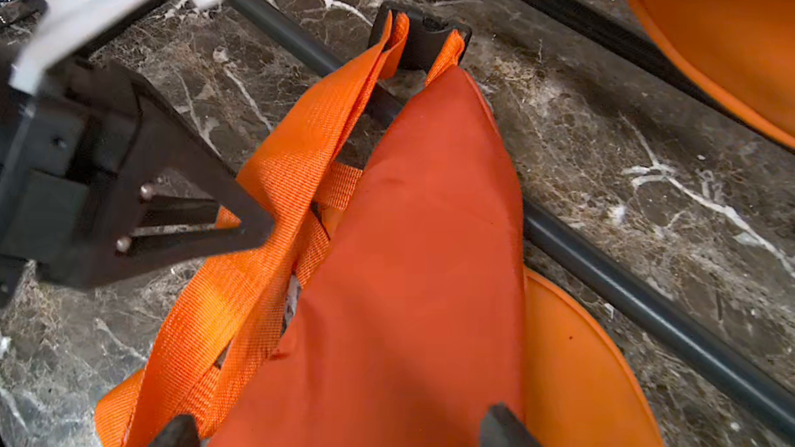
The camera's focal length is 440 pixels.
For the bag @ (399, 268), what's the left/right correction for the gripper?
I'd say 1.1 inches right.
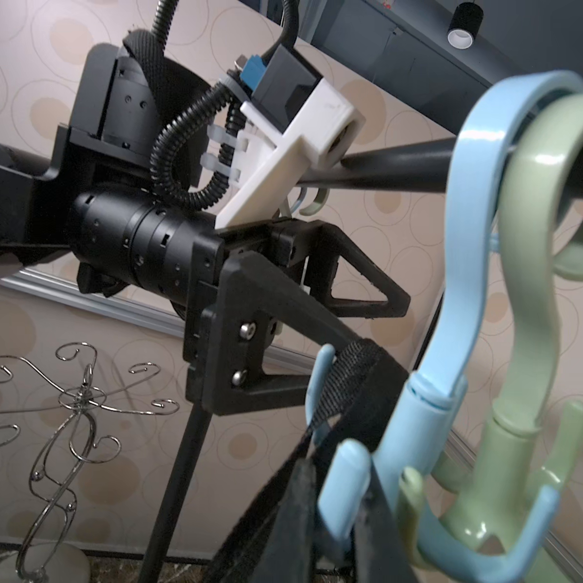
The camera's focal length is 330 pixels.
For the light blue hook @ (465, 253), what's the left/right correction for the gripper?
I'd say 1.1 inches right.
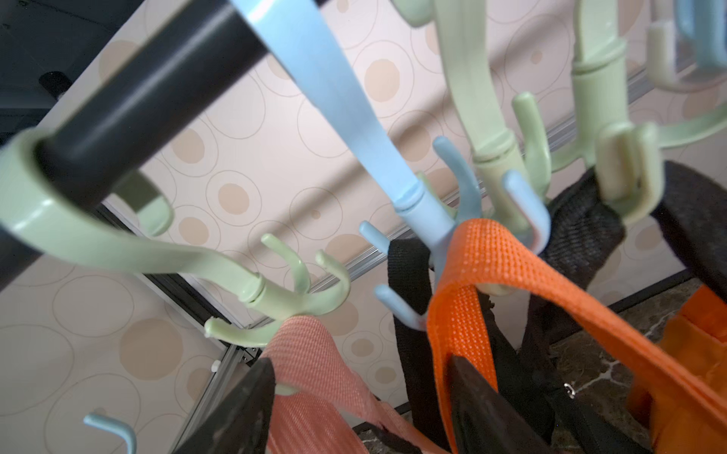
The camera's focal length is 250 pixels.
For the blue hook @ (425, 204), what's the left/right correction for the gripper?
I'd say 0.9 inches right.
